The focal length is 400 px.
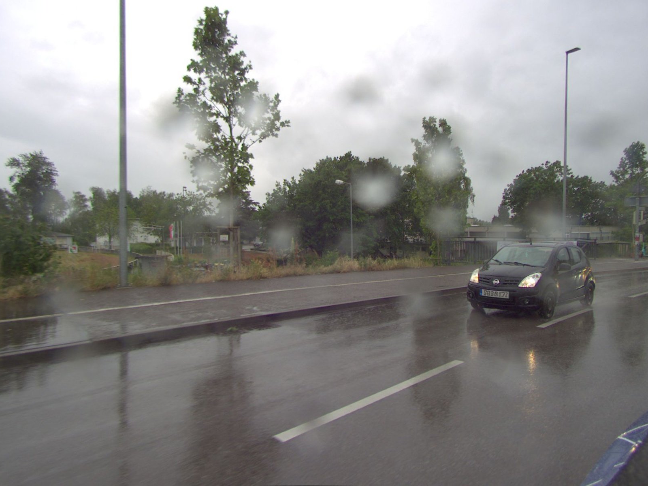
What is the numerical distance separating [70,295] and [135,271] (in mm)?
1941

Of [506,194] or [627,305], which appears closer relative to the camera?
[627,305]

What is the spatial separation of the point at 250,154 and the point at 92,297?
20.0 ft

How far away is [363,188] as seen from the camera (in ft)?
161

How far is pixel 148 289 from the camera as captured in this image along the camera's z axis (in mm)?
9539

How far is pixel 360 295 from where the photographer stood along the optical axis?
9921 mm

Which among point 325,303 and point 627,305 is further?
point 627,305

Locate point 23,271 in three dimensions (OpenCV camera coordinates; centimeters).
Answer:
(-685, 62, 890)

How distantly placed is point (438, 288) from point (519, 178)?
65.8m

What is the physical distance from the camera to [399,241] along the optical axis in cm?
5176

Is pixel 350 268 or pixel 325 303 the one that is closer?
pixel 325 303

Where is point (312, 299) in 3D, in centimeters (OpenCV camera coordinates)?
(-25, 122, 906)

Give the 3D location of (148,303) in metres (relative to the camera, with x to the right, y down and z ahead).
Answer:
(-3.59, 1.19, 8.11)

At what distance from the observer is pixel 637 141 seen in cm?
3244

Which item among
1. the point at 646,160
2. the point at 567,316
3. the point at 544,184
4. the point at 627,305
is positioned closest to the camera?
the point at 567,316

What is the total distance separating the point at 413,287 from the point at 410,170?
9.34 metres

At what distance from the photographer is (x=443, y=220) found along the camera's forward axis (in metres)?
19.1

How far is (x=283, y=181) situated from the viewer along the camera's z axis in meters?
45.9

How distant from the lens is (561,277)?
323 inches

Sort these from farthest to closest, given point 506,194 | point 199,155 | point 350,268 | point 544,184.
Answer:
1. point 506,194
2. point 544,184
3. point 350,268
4. point 199,155

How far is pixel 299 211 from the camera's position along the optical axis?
46.9 m

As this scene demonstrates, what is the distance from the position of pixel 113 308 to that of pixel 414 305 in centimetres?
629

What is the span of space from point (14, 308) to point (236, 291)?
14.8 feet
